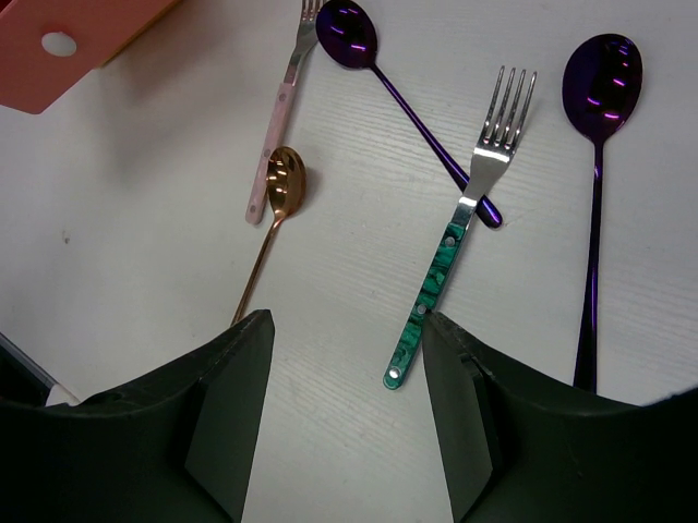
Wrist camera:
[request] Suppose the robot spins its wrist half a turn around the camera's viewing axis. Would the gold spoon at pixel column 285, row 168 then appear right or left of the teal-handled fork at pixel column 495, row 149?
[reply] right
[request] If this photo were flipped left to right, which half would the teal-handled fork at pixel column 495, row 149 appear in, right or left?
[reply] left
[request] If someone viewed this photo upside down, would the teal-handled fork at pixel column 495, row 149 look lower than the purple spoon at pixel column 347, row 37 to them?
[reply] no
[request] Going from the bottom of the image toward the top, which do you get to later: the purple spoon at pixel column 347, row 37 or the gold spoon at pixel column 285, row 168?
[reply] the purple spoon
